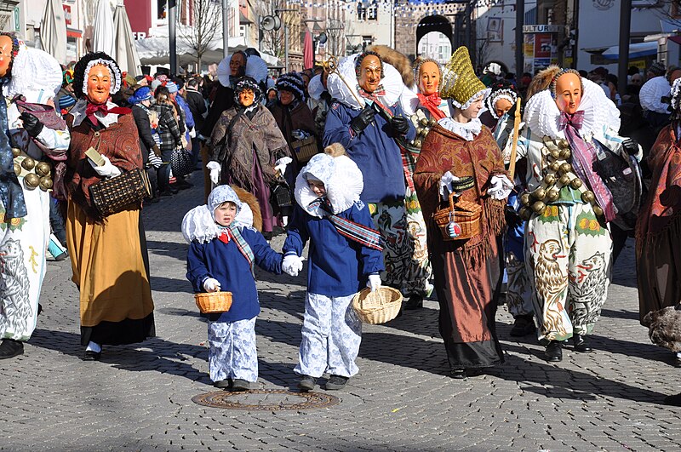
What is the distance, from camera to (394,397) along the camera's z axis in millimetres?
7117

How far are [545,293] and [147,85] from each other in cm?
1207

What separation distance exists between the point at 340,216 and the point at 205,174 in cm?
635

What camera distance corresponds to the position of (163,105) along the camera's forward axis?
19344mm

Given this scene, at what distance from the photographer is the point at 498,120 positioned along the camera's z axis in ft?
32.8

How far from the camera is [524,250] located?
8.45m

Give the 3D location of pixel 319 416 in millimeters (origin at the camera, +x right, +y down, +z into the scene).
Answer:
(-113, 1030, 6625)

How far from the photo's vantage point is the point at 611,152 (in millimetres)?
8172

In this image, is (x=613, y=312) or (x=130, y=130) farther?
(x=613, y=312)

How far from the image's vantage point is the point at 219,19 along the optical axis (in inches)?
1869

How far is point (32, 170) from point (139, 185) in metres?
0.84

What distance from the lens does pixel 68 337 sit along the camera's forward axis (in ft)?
29.7

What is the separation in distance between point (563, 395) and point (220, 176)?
587cm

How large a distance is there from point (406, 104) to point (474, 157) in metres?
2.38

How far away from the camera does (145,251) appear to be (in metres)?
8.41

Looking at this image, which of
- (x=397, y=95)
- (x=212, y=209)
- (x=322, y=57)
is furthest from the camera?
(x=322, y=57)

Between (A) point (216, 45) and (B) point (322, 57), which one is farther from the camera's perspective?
(B) point (322, 57)

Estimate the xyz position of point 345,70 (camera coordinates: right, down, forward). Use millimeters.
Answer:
(36, -1211, 9539)

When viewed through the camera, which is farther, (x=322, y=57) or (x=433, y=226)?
(x=322, y=57)

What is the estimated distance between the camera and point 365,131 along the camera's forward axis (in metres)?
9.45

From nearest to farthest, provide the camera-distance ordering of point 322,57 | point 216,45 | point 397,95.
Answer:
point 397,95
point 216,45
point 322,57

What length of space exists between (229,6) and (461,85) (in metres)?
46.6

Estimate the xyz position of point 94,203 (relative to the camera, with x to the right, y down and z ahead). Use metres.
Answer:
(-1.60, -0.14, 7.98)
